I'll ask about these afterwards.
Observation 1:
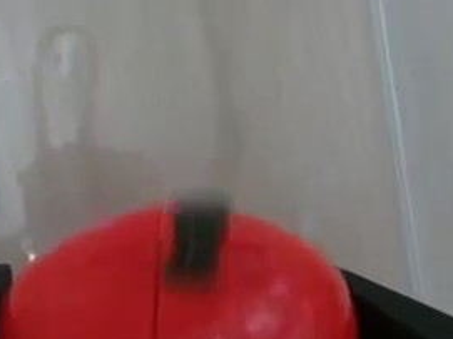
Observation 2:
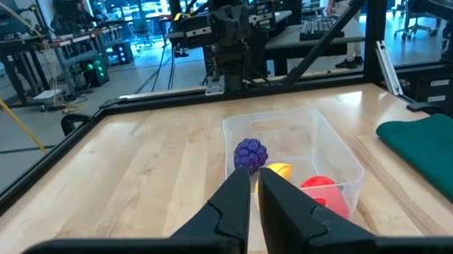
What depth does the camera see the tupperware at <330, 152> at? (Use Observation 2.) 39.3 cm
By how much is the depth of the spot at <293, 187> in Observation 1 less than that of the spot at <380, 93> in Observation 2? 52.6 cm
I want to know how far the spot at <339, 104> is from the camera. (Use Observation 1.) 13.7 cm
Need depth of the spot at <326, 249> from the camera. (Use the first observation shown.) 13.3 cm
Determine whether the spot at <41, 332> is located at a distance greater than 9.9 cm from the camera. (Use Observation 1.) No
